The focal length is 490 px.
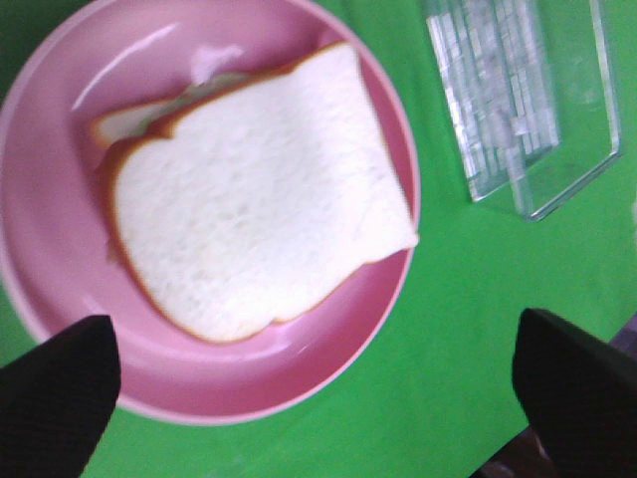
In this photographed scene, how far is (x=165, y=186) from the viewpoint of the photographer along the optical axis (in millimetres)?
201

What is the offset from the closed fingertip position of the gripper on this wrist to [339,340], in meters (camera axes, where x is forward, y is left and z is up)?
(0.151, -0.013, -0.036)

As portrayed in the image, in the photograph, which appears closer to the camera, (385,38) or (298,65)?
(298,65)

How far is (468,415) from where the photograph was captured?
384 mm

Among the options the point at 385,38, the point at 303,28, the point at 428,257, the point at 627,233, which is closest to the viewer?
the point at 303,28

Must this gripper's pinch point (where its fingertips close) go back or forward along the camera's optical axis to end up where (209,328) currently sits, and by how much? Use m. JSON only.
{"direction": "forward", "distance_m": 0.097}

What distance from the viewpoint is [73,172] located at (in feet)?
0.65

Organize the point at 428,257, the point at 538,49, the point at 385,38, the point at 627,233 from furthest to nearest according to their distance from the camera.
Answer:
1. the point at 627,233
2. the point at 538,49
3. the point at 428,257
4. the point at 385,38

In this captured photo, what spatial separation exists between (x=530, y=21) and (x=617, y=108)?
0.12 metres

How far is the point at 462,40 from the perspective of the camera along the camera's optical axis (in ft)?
1.04

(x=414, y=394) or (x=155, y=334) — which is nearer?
(x=155, y=334)

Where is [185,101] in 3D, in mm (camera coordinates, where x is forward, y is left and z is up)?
(212, 56, 50)

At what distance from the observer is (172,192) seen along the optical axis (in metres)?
0.20

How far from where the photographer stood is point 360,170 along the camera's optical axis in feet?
0.82

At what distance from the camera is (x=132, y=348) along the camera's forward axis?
0.21 metres

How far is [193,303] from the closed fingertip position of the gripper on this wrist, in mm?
106

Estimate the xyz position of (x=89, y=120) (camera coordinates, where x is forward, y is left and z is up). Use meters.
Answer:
(0.201, 0.092, 0.039)

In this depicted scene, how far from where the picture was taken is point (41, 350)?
0.319ft

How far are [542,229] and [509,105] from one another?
111mm

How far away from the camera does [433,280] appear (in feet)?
1.11

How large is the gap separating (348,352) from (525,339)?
16.0 centimetres

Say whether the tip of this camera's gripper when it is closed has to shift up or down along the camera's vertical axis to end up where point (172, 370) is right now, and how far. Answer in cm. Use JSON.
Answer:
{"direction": "down", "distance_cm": 3.7}

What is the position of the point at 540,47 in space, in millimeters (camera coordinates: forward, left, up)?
(360, -163, 123)

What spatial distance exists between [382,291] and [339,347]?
0.136 feet

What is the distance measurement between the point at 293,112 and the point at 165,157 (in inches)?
2.40

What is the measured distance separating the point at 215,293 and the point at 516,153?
0.25m

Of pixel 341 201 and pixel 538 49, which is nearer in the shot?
pixel 341 201
